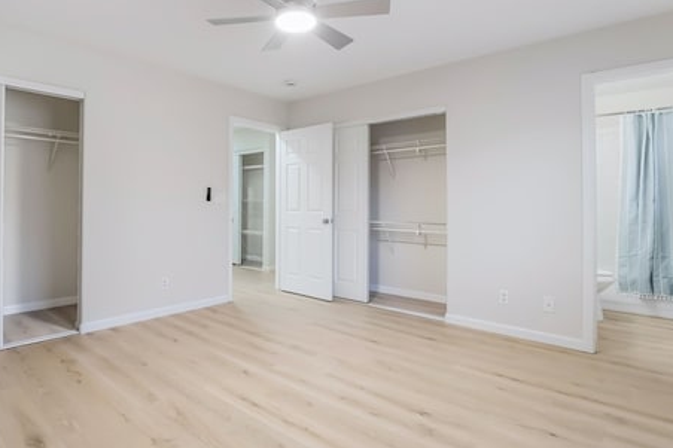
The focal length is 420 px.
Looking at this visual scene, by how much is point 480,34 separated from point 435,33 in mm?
383

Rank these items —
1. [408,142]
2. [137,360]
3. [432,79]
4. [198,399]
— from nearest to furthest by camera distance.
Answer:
[198,399] < [137,360] < [432,79] < [408,142]

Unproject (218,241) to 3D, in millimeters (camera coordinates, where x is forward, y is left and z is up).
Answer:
(4824, 1418, -203)

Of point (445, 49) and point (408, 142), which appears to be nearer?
point (445, 49)

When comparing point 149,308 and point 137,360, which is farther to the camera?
point 149,308

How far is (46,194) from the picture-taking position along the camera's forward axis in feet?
14.4

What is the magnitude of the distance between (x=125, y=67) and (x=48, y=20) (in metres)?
0.88

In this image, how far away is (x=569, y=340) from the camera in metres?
3.85

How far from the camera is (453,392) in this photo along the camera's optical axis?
287cm

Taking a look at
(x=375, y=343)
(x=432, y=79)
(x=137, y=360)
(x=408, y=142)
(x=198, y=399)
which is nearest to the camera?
(x=198, y=399)

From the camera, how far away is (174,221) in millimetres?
4340

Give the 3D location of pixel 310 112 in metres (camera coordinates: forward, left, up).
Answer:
(5.50, 0.37, 1.50)

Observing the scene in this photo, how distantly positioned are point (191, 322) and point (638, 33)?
14.9 ft

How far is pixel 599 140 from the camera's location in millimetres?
5387

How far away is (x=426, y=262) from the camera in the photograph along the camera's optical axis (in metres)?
5.43

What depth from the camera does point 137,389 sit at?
103 inches

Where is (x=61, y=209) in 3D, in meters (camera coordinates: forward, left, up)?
(4.53, 3.24, 0.17)

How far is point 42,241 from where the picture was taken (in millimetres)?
4400

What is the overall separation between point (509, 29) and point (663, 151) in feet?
8.64

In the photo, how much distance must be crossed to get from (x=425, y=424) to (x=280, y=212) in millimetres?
3738

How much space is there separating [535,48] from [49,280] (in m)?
5.55

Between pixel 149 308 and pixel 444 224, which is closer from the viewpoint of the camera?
pixel 149 308

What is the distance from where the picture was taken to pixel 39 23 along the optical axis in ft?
9.70
